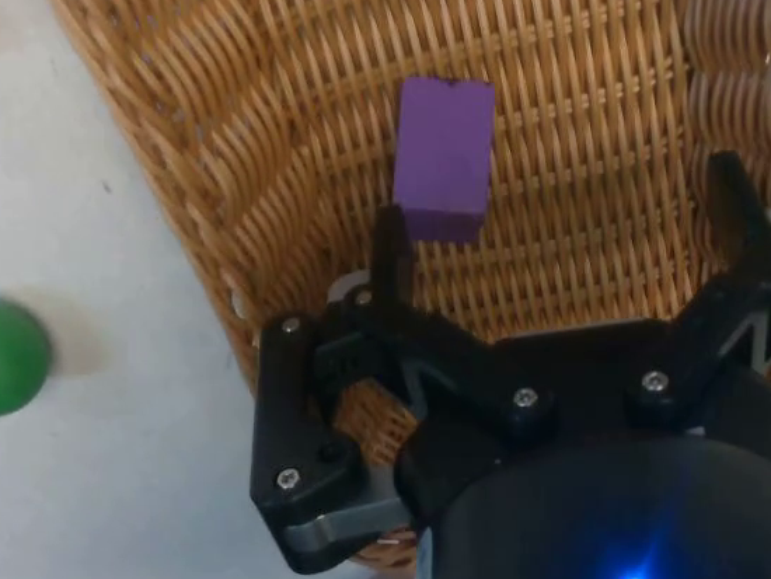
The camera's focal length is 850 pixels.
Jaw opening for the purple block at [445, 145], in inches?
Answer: About 1.1 inches
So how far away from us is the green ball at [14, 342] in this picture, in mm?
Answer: About 315 millimetres
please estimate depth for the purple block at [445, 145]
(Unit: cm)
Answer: About 26.7 centimetres
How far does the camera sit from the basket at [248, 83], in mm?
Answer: About 256 millimetres
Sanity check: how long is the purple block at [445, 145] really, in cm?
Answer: About 5.3 centimetres
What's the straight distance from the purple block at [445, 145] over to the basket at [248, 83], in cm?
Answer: About 6.2 centimetres
